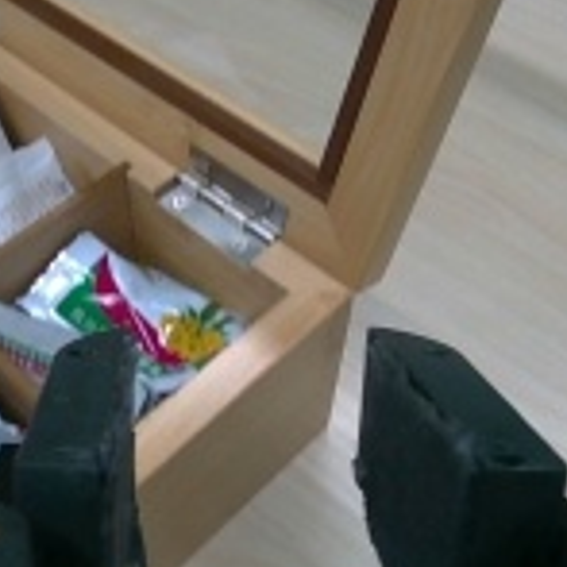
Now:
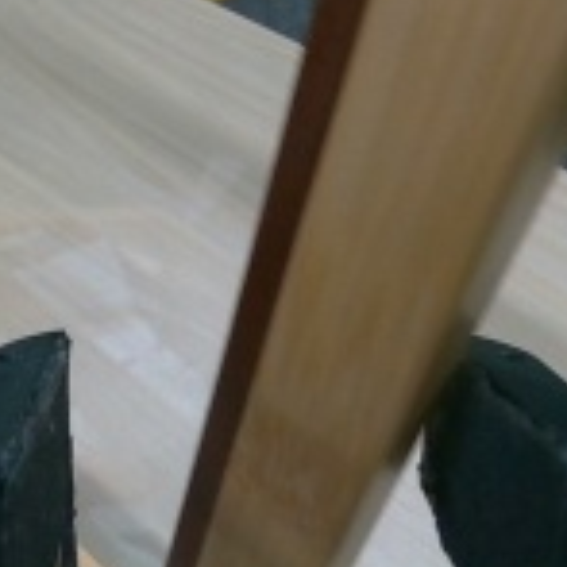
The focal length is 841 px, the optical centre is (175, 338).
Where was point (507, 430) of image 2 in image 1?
on the gripper
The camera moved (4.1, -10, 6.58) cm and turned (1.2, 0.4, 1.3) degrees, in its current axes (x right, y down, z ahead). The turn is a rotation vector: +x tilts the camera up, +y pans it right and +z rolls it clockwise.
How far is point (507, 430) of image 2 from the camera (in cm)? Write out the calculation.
In image 1: it moves with the camera, so can't triangulate
Depth by eye ≈ 7.7 cm
